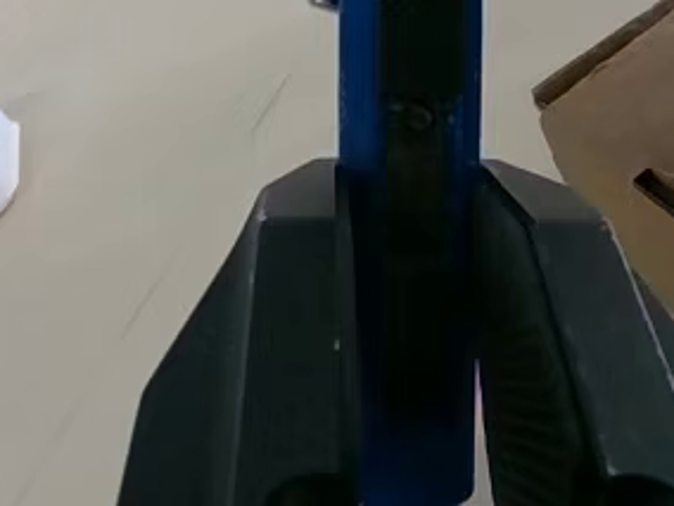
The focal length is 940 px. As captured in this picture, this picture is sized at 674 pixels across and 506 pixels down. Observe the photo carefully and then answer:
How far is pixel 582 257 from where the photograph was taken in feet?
0.238

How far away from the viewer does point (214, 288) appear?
0.241 feet

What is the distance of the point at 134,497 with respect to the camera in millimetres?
63

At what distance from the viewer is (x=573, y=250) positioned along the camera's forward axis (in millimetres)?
73

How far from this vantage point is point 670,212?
0.147m

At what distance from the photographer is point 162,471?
0.064 meters

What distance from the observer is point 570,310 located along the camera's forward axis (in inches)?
2.67

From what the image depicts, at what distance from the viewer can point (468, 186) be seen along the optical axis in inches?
3.42

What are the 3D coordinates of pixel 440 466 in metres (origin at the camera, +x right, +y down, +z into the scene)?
(0.010, 0.021, 0.096)

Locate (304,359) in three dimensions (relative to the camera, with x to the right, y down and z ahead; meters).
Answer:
(-0.002, 0.007, 0.066)

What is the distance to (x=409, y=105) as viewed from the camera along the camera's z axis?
86mm
